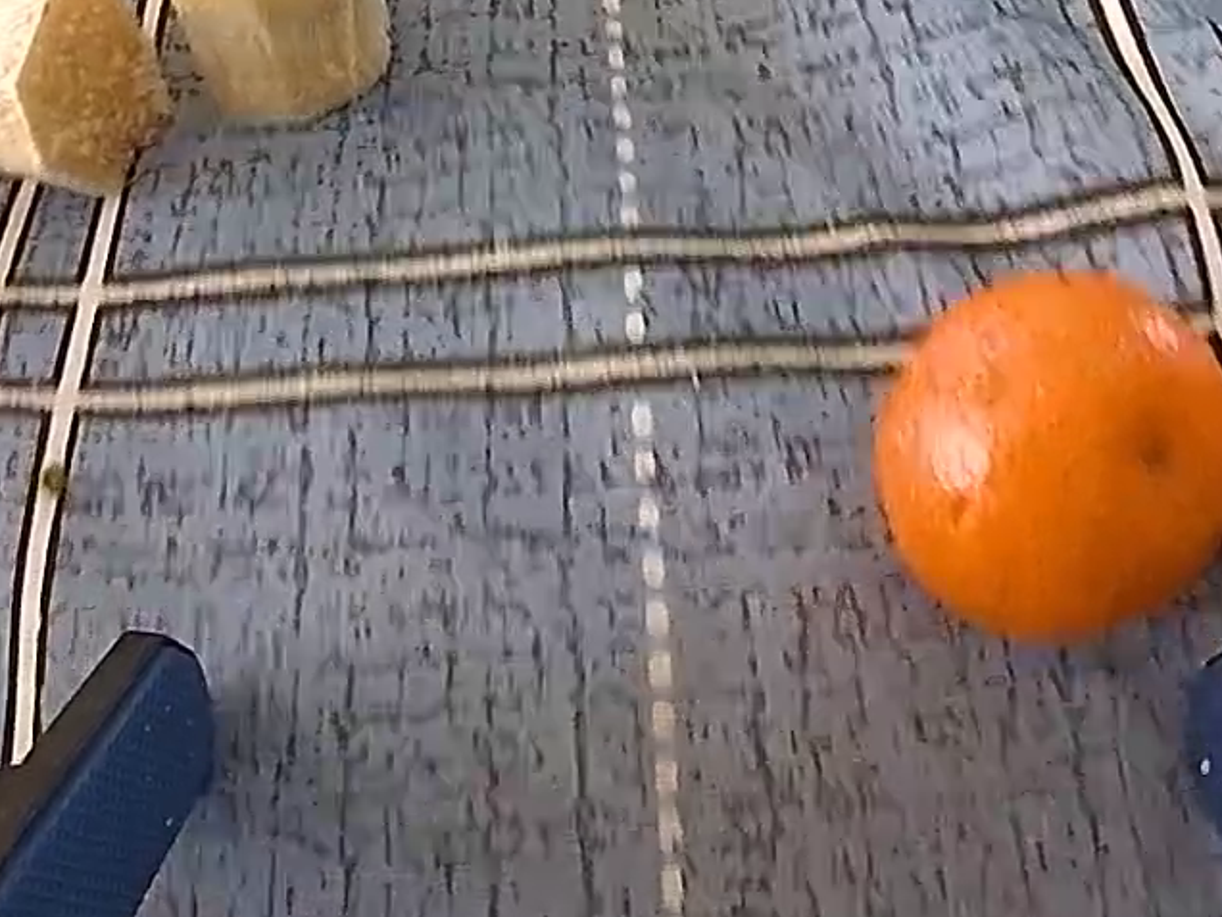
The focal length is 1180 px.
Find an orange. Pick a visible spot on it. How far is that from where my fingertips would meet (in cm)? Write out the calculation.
Where the fingertips would meet: at (708, 630), depth ~ 12.9 cm
Orange: at (1063, 421), depth ~ 9.7 cm
Forward = object depth - fingertip depth = 9.7 - 12.9 = -3.2 cm
Right of the fingertips ~ 3.0 cm
Down from the fingertips ~ -2.7 cm
Straight-line distance = sqrt(forward**2 + right**2 + down**2) = sqrt((-3.2)**2 + 3.0**2 + (-2.7)**2) = 5.2 cm
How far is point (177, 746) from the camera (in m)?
0.099
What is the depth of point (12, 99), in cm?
12.6
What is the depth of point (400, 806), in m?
0.105
